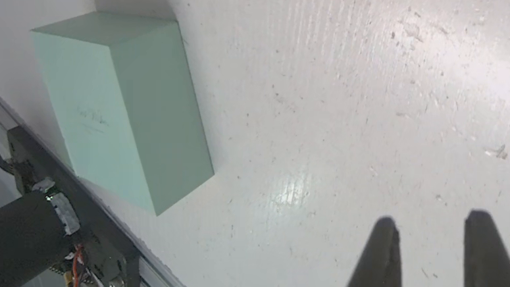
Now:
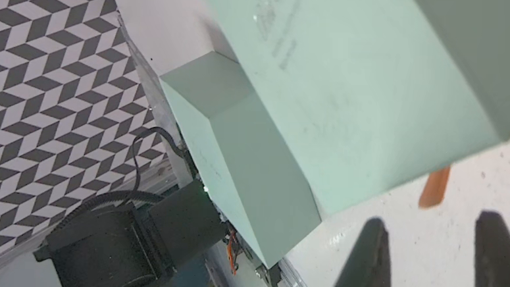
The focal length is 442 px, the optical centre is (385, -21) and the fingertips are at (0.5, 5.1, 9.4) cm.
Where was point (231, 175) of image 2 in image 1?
[127, 113]
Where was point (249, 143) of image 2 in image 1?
[146, 81]
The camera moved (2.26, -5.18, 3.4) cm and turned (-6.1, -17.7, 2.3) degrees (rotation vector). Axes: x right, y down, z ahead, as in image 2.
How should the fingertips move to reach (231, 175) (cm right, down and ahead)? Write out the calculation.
In image 1: (127, 113)
Lens distortion: small
Corrected for the turn = (127, 113) rotated by (6.1, 17.7, -2.3) degrees = (294, 57)
Disparity in y = 57 − 175 = -118 px
Pixels from centre = 57 − (-21) = 78 px
Depth = (focal length × move down − pixels from centre × move ahead) / disparity = (442 × (-5.18) − 78 × 3.4) / (-118) = (-2289.56 − 265.2) / (-118) = -2554.76 / (-118) = 21.7 cm
Right of the camera ≈ -7.6 cm
Down from the camera ≈ 9.0 cm
From the fingertips = (right, down, depth) − fingertips = (-7.6, 9.0, 21.7) − (0.5, 5.1, 9.4) = (-8.1, 3.9, 12.3) cm
Would closing now pinch that exact spot? no
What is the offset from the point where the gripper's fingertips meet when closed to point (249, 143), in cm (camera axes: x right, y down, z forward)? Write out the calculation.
In image 1: (146, 81)
Lens distortion: small
Corrected for the turn = (146, 81) rotated by (6.1, 17.7, -2.3) degrees = (307, 30)
Disparity in y = 30 − 143 = -113 px
Pixels from centre = 30 − (-21) = 51 px
Depth = (focal length × move down − pixels from centre × move ahead) / disparity = (442 × (-5.18) − 51 × 3.4) / (-113) = (-2289.56 − 173.4) / (-113) = -2462.96 / (-113) = 21.8 cm
Right of the camera ≈ -6.8 cm
Down from the camera ≈ 7.6 cm
From the fingertips = (right, down, depth) − fingertips = (-6.8, 7.6, 21.8) − (0.5, 5.1, 9.4) = (-7.3, 2.5, 12.4) cm
Would closing now pinch that exact spot? no
